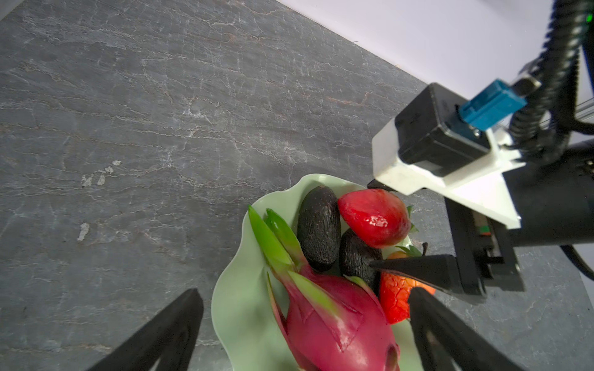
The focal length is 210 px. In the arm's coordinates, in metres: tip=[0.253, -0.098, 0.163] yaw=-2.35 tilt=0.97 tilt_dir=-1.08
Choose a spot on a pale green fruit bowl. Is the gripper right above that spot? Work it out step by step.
Pale green fruit bowl: pixel (246, 327)
Going straight down, the gripper lands at: (252, 297)
Error right in the image ≈ -0.003 m
Error up in the image ≈ -0.020 m
Image right, in the arm's axes = (cos(yaw), sin(yaw)) = (cos(-2.35), sin(-2.35)) = (-0.703, -0.711)
Image up, in the arm's axes = (-sin(yaw), cos(yaw)) = (0.711, -0.703)
Move = error right × image right + error up × image up = -0.003 × (-0.703, -0.711) + (-0.020) × (0.711, -0.703) = (-0.012, 0.016) m
Target = tip + move = (0.253, -0.098) + (-0.012, 0.016) = (0.241, -0.082) m
Distance to move = √((-0.012)² + 0.016²) = 0.02000 m
Lined up (within 0.02 m)? 0.02000 ≥ 0.02, so no
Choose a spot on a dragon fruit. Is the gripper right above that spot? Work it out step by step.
Dragon fruit: pixel (335, 326)
Going straight down, the gripper lands at: (252, 297)
Error right in the image ≈ 0.056 m
Error up in the image ≈ -0.019 m
Image right, in the arm's axes = (cos(yaw), sin(yaw)) = (cos(-2.35), sin(-2.35)) = (-0.703, -0.711)
Image up, in the arm's axes = (-sin(yaw), cos(yaw)) = (0.711, -0.703)
Move = error right × image right + error up × image up = 0.056 × (-0.703, -0.711) + (-0.019) × (0.711, -0.703) = (-0.053, -0.026) m
Target = tip + move = (0.253, -0.098) + (-0.053, -0.026) = (0.200, -0.124) m
Distance to move = √((-0.053)² + (-0.026)²) = 0.059 m
Lined up (within 0.02 m)? 0.059 ≥ 0.02, so no
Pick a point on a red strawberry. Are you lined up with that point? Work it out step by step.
Red strawberry: pixel (374, 211)
Going straight down, the gripper lands at: (252, 297)
Error right in the image ≈ 0.096 m
Error up in the image ≈ 0.065 m
Image right, in the arm's axes = (cos(yaw), sin(yaw)) = (cos(-2.35), sin(-2.35)) = (-0.703, -0.711)
Image up, in the arm's axes = (-sin(yaw), cos(yaw)) = (0.711, -0.703)
Move = error right × image right + error up × image up = 0.096 × (-0.703, -0.711) + 0.065 × (0.711, -0.703) = (-0.021, -0.114) m
Target = tip + move = (0.253, -0.098) + (-0.021, -0.114) = (0.232, -0.212) m
Distance to move = √((-0.021)² + (-0.114)²) = 0.116 m
Lined up (within 0.02 m)? 0.116 ≥ 0.02, so no
